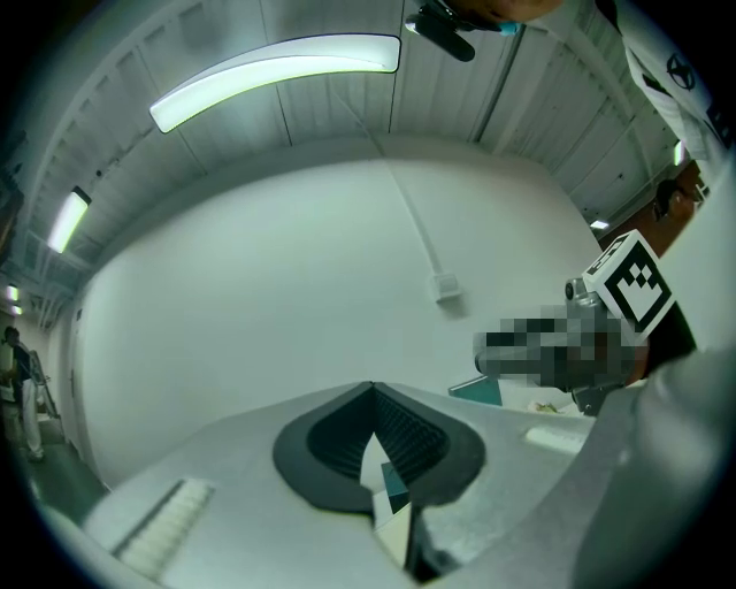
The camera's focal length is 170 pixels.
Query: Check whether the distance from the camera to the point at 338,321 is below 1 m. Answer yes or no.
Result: yes
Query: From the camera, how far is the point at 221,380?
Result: The point at 221,380 sits about 0.455 m away.
